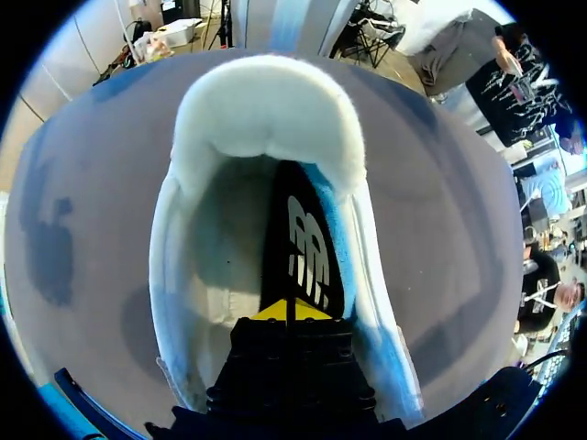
Prompt: the depth at pixel [163, 125]?
Response: 14 centimetres

Prompt: the depth at pixel [410, 214]?
Response: 17 centimetres

Prompt: the depth at pixel [363, 129]?
Response: 18 centimetres

